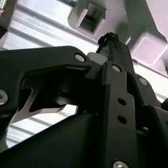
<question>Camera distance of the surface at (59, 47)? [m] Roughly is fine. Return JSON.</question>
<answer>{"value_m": 0.12}</answer>
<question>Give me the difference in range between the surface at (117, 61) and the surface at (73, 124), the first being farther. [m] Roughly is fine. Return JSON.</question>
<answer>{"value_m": 0.06}</answer>
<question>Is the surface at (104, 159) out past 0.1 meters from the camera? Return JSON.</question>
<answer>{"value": false}</answer>
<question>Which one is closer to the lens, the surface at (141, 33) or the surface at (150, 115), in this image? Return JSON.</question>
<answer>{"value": "surface at (150, 115)"}</answer>
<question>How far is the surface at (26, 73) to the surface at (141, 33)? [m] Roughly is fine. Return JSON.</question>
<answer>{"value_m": 0.14}</answer>
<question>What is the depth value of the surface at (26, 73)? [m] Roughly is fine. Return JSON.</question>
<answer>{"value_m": 0.09}</answer>
